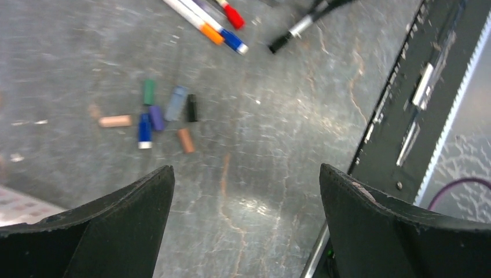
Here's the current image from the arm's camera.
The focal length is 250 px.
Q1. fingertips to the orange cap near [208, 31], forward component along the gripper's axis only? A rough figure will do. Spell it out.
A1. twenty-two centimetres

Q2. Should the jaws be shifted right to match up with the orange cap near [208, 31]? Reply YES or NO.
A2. NO

